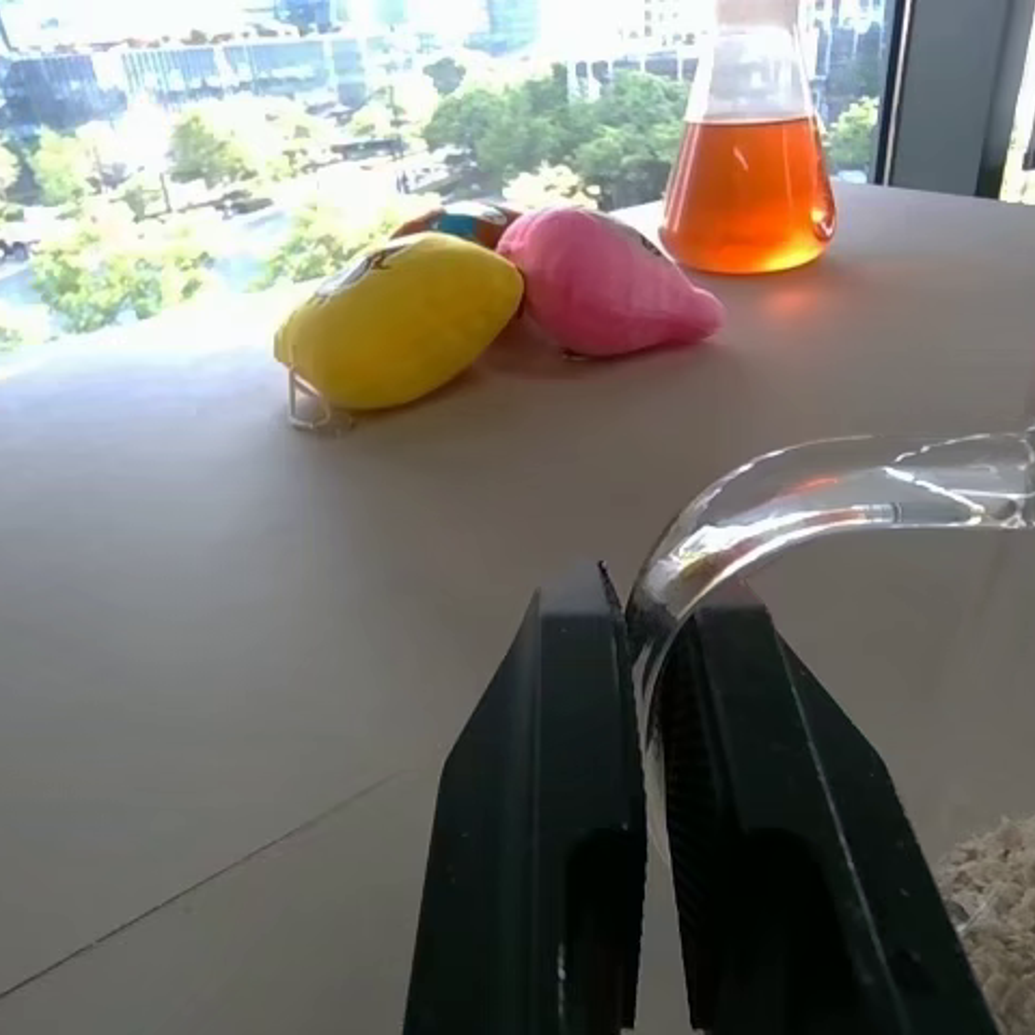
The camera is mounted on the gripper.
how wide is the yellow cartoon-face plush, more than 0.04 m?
yes
